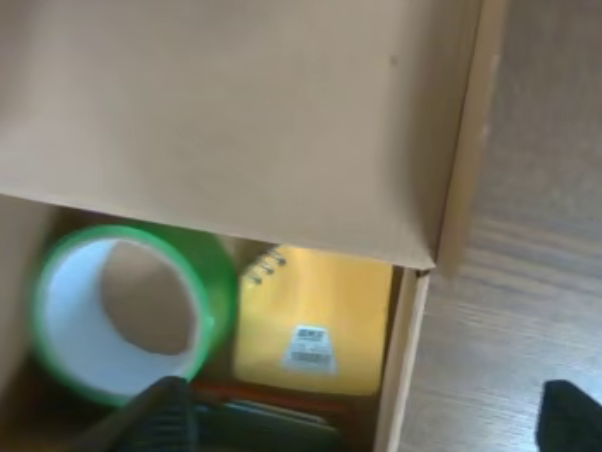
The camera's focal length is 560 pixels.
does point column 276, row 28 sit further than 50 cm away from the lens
No
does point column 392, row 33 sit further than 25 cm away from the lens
No
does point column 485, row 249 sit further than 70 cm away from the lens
No
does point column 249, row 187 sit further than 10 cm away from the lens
Yes
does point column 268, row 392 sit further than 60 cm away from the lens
No
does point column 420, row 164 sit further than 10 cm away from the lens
Yes
